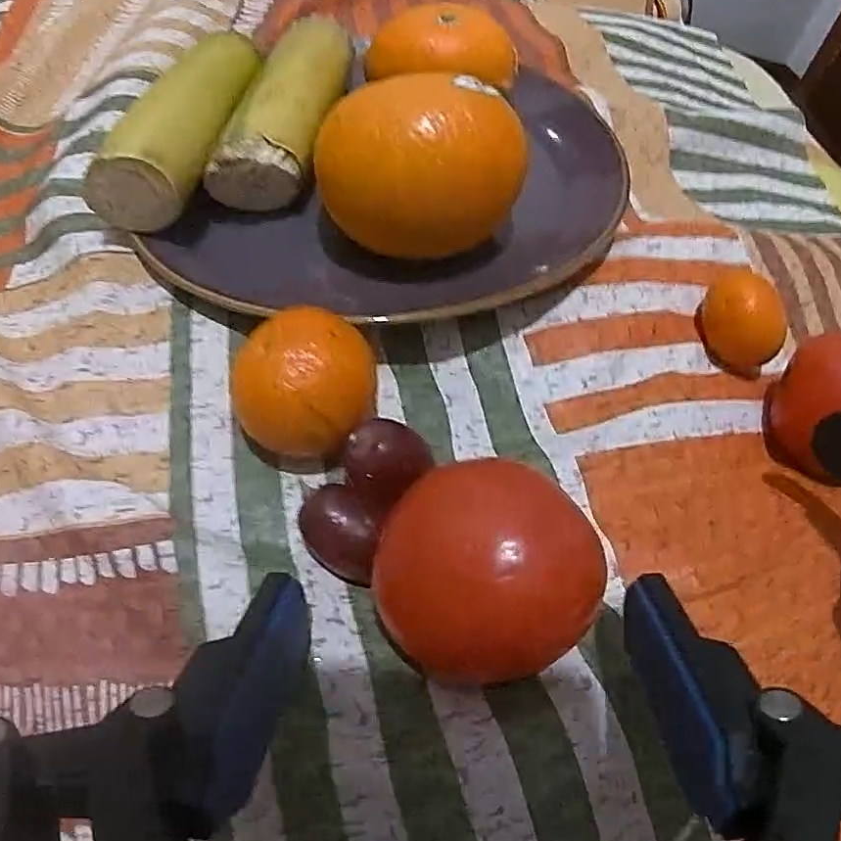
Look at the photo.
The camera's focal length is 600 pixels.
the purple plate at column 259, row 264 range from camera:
17.8 cm.
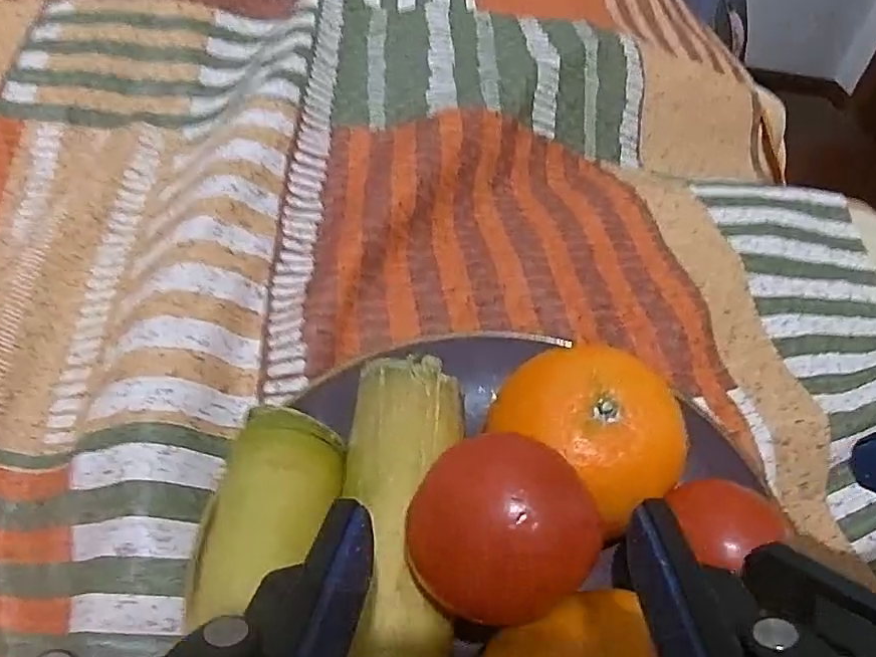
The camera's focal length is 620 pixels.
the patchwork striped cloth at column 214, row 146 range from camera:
25.5 cm.
